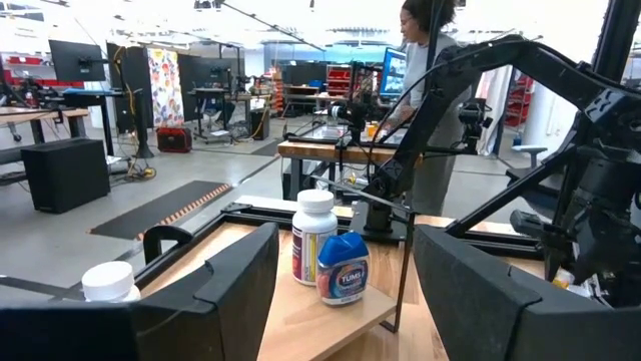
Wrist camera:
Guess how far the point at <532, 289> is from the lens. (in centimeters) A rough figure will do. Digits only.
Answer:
6
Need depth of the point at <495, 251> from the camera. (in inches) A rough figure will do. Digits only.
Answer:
26
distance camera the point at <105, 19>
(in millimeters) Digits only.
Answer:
4501
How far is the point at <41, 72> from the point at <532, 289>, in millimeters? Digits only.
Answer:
4975
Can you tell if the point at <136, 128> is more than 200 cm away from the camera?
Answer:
Yes.
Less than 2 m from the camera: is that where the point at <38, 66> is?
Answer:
No.
